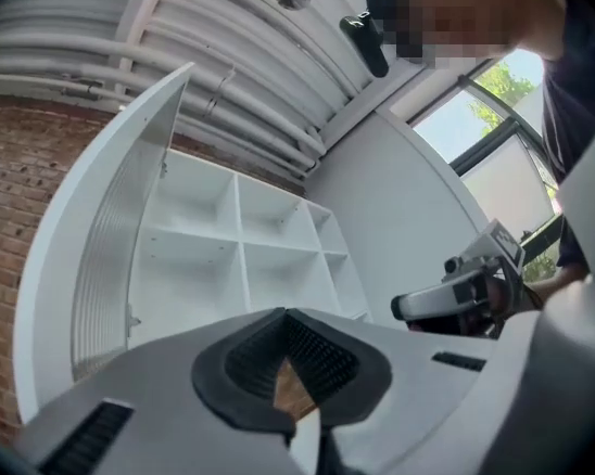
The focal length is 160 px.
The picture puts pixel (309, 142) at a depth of 121 cm.
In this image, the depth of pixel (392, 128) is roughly 113 cm.
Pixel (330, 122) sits 145 cm from the camera.
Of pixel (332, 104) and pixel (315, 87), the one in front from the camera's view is pixel (315, 87).
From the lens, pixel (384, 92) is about 106 cm away.
